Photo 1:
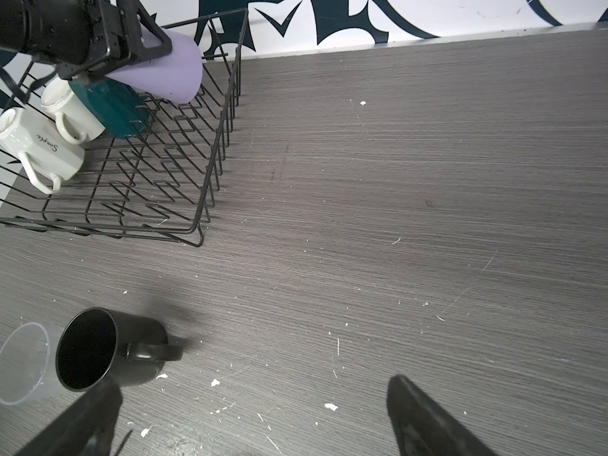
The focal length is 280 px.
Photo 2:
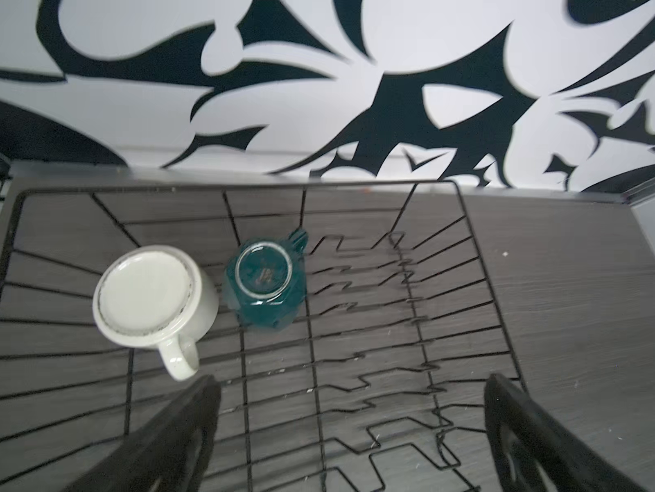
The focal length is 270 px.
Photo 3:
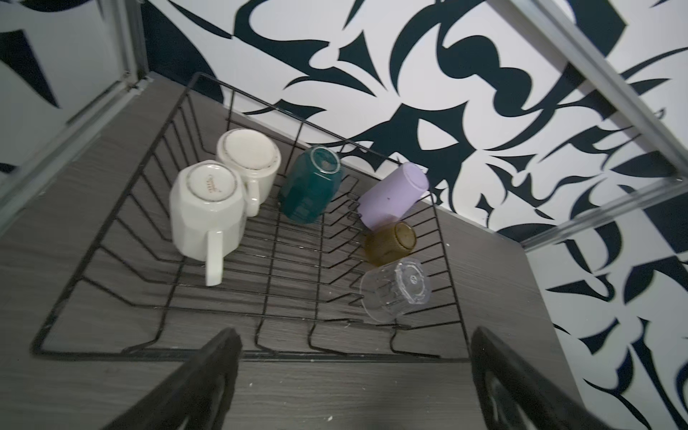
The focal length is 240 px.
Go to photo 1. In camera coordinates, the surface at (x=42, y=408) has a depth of 33.7 centimetres.
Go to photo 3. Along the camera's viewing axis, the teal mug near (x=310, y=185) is 34.4 centimetres out.
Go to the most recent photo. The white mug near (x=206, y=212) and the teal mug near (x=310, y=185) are 14.1 centimetres apart.
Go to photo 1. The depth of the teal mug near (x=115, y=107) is 40.5 centimetres.
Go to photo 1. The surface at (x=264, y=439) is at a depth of 29.9 centimetres.
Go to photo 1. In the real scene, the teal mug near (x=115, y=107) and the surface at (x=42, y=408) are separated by 43.3 centimetres, point to point.
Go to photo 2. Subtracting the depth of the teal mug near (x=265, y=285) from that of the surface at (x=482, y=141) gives 19.6 centimetres.
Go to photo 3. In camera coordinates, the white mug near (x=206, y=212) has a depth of 23.4 centimetres.
